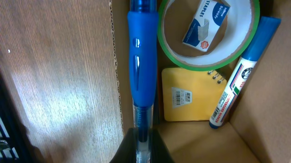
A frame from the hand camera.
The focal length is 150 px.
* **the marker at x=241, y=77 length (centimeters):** 13.7
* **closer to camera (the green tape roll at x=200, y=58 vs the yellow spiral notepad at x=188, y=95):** green tape roll
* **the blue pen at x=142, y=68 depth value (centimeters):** 6.9
